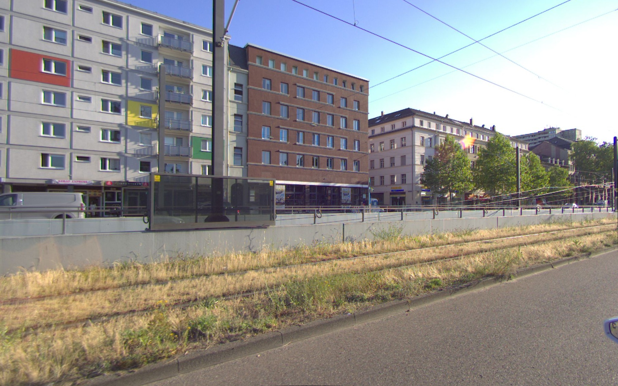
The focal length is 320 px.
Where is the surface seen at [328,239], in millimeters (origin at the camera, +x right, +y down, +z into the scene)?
(536, 1287, 9679)

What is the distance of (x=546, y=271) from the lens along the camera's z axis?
6.60 m

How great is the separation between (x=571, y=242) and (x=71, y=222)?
677 inches

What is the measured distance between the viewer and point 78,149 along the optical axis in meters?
30.2

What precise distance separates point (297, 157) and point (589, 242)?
36.7 metres

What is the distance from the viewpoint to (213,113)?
782 cm

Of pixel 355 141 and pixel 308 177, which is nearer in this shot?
pixel 308 177

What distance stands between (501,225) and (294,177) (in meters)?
31.0

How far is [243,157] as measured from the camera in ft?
130

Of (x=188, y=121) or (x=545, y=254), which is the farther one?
(x=188, y=121)

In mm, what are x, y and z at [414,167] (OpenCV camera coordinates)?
(18982, -4905, 58343)

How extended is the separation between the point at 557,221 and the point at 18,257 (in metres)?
23.2

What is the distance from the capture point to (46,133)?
2893 cm

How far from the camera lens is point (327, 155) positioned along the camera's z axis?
154 feet

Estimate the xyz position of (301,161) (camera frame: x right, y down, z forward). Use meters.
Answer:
(-1.40, -4.56, 44.41)

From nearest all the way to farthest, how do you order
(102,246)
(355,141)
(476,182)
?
(102,246) < (355,141) < (476,182)

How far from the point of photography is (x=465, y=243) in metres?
10.2

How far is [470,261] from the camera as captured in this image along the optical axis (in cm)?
655

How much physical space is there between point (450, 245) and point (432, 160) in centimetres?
4755

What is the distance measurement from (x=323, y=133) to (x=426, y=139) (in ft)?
81.6

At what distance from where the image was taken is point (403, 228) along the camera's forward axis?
11.7 meters

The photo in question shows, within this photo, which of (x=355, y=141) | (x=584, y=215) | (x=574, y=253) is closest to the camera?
(x=574, y=253)
